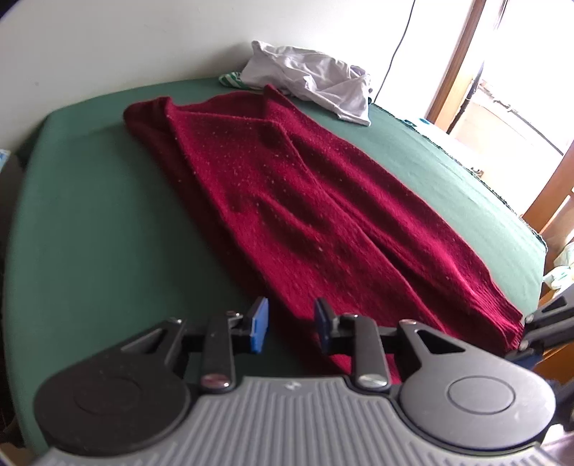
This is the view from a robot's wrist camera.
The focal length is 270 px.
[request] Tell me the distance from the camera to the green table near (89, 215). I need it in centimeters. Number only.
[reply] 20.5
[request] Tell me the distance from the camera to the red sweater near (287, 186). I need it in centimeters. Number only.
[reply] 26.0
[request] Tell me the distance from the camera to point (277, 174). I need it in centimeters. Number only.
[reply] 27.1
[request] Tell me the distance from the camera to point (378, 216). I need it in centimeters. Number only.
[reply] 26.9
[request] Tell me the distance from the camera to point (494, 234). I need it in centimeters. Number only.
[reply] 35.3
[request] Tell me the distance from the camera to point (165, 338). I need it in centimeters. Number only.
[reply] 7.7
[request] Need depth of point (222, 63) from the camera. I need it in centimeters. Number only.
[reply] 54.2
